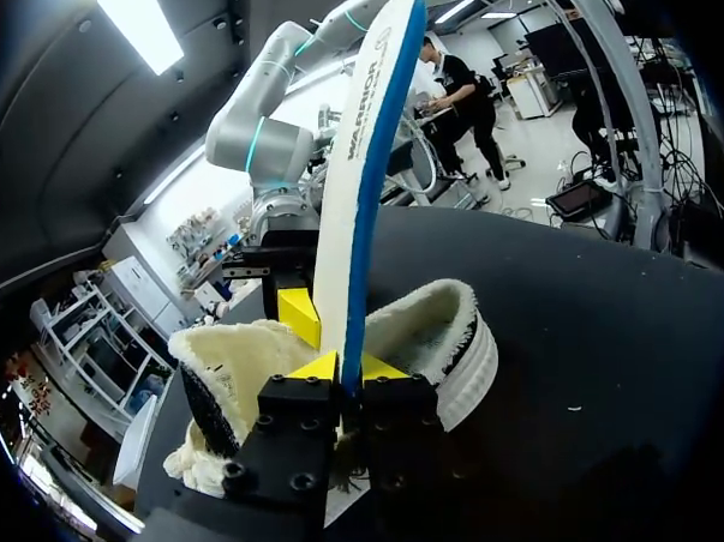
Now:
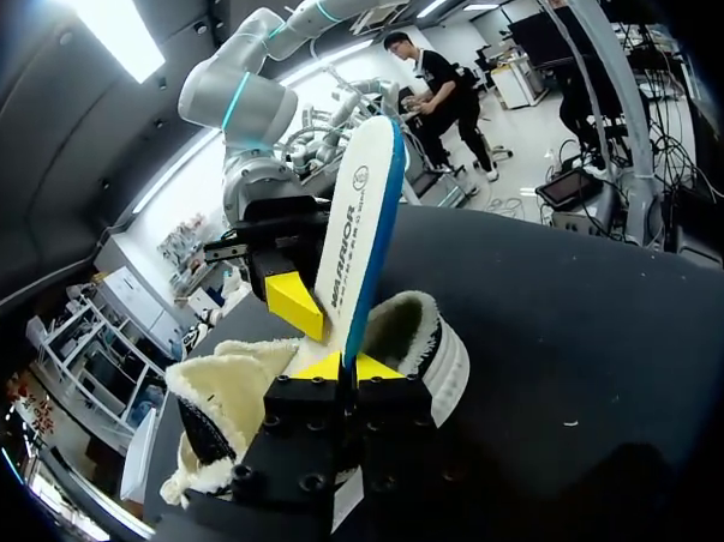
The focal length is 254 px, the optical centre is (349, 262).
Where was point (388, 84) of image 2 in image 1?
hidden
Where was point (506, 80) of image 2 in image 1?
[521, 90]
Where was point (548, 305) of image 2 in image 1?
[551, 301]
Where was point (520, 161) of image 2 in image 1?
[532, 171]
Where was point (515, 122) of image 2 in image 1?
[529, 132]
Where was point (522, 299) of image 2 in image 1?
[527, 295]
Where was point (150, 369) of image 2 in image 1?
[152, 359]
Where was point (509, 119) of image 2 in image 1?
[523, 129]
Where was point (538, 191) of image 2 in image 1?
[548, 201]
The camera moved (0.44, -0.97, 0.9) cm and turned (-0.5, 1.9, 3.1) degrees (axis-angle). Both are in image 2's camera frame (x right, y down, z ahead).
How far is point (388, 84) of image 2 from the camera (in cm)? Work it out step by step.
Match in image 1: hidden, so can't triangulate
Depth: about 132.8 cm
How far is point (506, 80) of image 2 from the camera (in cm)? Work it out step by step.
Match in image 1: (521, 90)
Lens distortion: too large to triangulate
Depth: about 235.5 cm
